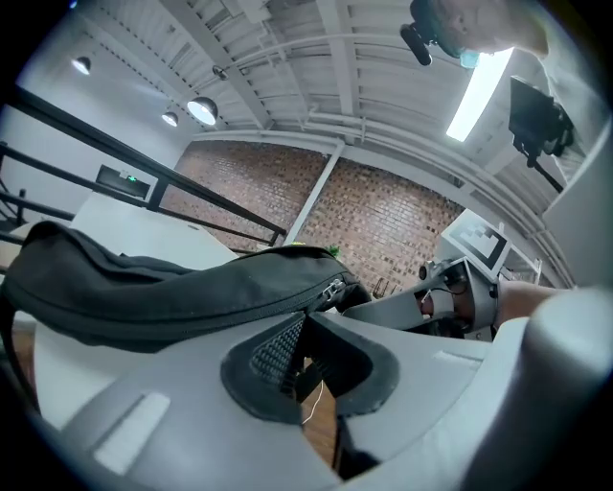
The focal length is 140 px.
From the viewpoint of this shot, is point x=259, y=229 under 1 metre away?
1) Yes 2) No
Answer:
2) No
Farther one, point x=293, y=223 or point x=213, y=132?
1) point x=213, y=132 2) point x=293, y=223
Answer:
1) point x=213, y=132
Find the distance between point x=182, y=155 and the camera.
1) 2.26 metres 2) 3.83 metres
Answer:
2) 3.83 metres
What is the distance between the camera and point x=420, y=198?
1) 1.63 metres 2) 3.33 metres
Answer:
1) 1.63 metres
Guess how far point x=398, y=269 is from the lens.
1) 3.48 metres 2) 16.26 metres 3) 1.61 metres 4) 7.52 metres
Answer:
3) 1.61 metres
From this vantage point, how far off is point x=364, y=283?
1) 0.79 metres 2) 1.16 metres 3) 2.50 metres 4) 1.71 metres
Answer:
4) 1.71 metres
